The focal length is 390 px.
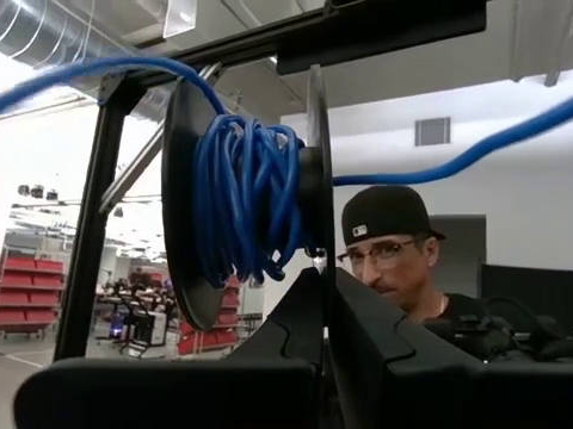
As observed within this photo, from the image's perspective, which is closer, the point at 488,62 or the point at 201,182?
the point at 201,182

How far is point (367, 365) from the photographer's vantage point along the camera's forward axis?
0.066 meters

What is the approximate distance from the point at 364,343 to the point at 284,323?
1.5 centimetres

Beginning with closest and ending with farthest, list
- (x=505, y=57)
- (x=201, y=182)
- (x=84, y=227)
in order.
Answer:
(x=201, y=182)
(x=84, y=227)
(x=505, y=57)

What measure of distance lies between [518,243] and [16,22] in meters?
3.552

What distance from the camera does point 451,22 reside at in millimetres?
399

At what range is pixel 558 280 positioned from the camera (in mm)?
2487

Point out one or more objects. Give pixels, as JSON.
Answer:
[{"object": "black spool", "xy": [179, 191]}]

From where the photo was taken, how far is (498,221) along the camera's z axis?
9.769 feet

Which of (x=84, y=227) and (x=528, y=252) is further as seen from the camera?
(x=528, y=252)

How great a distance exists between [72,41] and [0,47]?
37.4 centimetres

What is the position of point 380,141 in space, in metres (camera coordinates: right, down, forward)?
(0.837, -0.657, 3.470)

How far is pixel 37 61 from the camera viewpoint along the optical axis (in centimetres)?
230.7

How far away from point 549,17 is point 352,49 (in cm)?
281.2

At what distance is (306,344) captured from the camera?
0.208ft

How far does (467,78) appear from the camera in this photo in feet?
10.095

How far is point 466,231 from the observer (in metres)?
3.076

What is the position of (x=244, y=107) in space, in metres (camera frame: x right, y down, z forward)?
(-0.374, -0.939, 3.405)
